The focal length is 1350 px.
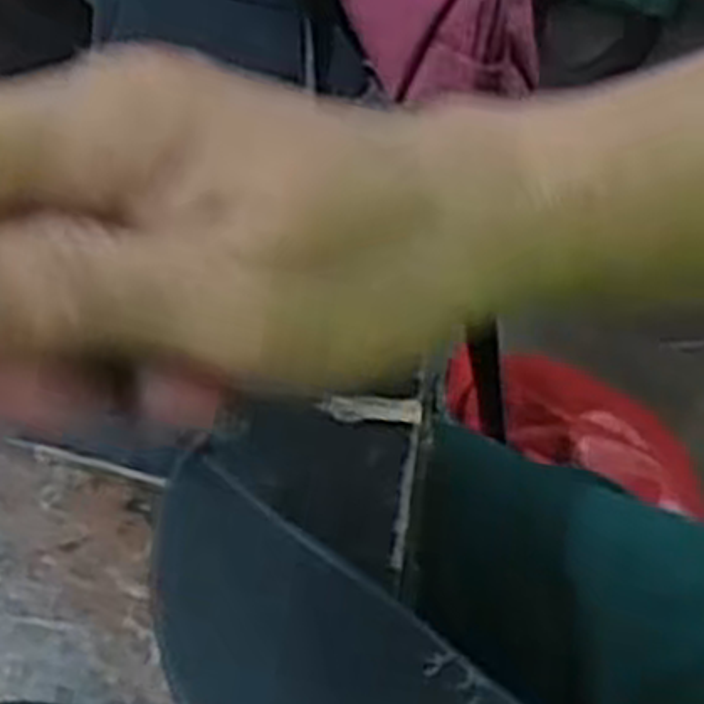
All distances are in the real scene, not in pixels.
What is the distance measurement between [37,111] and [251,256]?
4.1 cm

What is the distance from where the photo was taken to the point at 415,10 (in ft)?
1.571

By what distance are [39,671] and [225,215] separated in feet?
0.545

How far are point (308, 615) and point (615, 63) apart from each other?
136.8 centimetres

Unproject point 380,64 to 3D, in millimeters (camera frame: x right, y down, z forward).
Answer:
(10, -106, 494)

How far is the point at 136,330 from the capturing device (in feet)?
0.719

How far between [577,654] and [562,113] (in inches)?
8.79

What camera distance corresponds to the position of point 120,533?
14.38 inches

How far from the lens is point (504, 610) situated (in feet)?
1.489

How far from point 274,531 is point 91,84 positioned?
16.1 cm

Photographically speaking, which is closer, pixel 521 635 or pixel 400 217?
pixel 400 217

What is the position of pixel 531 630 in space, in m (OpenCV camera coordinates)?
(0.060, 0.092, 0.451)

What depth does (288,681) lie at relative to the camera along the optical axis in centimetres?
33.2

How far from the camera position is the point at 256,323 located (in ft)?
0.734

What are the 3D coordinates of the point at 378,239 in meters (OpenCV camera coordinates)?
(0.005, -0.019, 0.232)

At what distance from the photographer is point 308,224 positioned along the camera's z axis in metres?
0.226

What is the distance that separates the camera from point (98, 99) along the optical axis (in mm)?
220

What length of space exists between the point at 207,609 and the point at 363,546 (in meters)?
0.057

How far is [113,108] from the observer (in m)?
0.220
